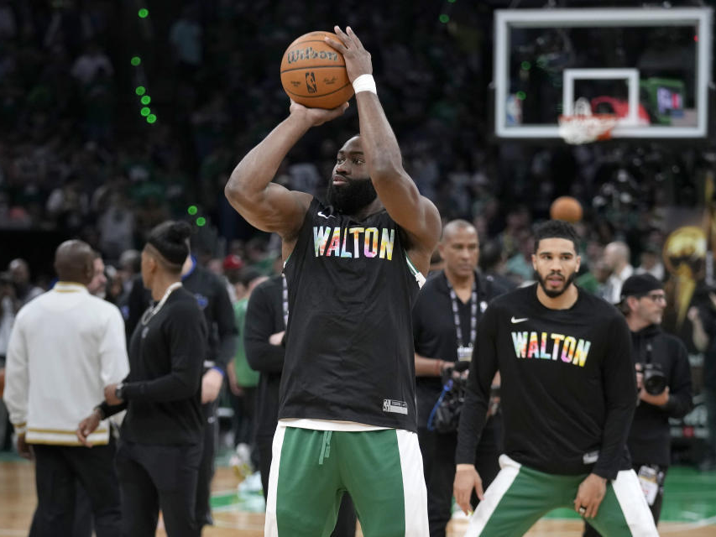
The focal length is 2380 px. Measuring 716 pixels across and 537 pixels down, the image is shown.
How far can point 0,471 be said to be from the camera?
86.5ft

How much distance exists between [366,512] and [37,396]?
17.8 ft

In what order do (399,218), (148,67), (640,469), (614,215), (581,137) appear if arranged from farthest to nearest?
(148,67), (614,215), (581,137), (640,469), (399,218)

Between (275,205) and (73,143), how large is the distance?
102 ft

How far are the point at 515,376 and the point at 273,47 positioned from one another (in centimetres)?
3135

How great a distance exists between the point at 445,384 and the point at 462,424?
65.7 inches

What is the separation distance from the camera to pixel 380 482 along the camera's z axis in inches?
347

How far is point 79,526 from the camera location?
14.6 m

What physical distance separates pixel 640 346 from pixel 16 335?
12.2 ft

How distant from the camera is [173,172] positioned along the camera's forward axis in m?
38.8

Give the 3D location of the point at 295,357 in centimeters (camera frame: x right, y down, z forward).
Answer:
(-24, 34, 912)

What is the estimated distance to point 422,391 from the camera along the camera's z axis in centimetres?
1407

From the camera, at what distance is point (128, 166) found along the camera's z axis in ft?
126

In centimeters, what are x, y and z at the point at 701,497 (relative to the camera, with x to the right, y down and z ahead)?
(330, 221, 2290)

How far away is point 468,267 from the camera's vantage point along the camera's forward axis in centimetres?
1426

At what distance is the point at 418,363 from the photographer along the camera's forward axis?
45.0 feet

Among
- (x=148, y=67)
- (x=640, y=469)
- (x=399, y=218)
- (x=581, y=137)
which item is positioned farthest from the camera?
(x=148, y=67)

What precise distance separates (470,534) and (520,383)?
31.1 inches

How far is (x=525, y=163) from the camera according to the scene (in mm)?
38054

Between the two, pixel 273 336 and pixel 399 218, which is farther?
pixel 273 336

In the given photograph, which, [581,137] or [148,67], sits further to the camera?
[148,67]

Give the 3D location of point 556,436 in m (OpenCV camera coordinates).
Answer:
(0.96, 0.81, 11.46)
